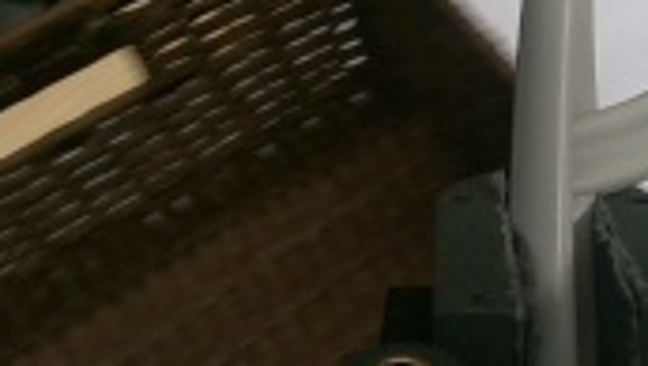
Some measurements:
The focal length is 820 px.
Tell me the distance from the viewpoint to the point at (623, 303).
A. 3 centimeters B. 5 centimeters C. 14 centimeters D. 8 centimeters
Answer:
D
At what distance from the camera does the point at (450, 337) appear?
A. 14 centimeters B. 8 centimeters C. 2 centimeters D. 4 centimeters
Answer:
B
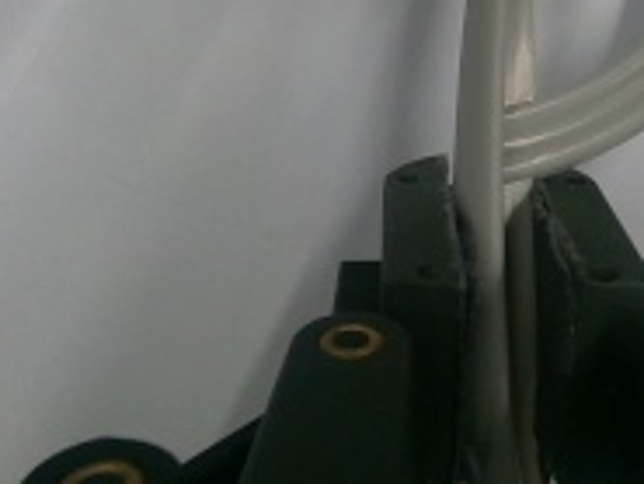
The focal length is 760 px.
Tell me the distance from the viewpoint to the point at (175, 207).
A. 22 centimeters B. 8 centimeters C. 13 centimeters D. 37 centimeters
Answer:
C
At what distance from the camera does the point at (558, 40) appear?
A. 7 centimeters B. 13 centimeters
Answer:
B
